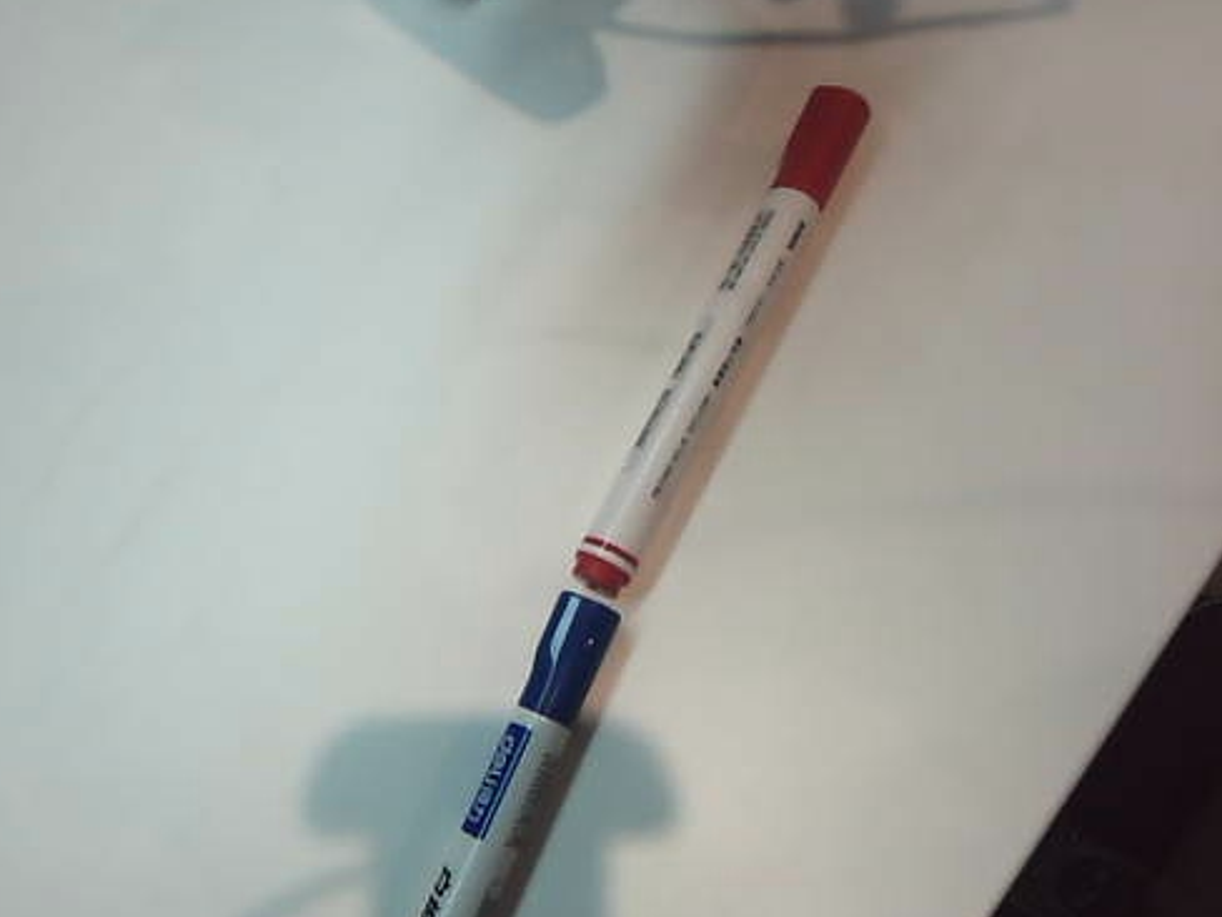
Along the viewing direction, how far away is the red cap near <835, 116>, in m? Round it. 0.29
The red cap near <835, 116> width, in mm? 15
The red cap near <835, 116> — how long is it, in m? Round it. 0.03
